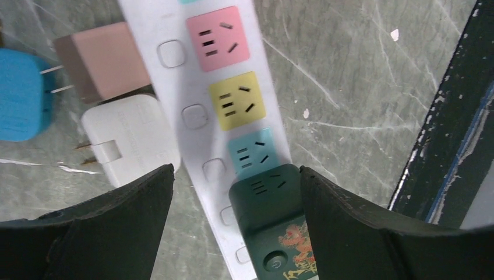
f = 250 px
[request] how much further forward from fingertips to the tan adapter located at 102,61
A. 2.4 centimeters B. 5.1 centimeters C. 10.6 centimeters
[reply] B
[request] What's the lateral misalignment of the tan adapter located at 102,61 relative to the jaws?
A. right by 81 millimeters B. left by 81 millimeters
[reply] B
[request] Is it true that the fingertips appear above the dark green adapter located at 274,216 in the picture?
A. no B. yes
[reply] B
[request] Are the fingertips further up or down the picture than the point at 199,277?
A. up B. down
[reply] A
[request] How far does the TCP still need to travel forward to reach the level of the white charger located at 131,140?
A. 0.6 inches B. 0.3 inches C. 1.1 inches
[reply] C
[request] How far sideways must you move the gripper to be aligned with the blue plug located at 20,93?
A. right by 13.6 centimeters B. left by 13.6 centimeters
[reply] B
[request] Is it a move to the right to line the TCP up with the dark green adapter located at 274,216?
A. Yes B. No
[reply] A
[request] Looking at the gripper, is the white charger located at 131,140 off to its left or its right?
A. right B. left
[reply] B
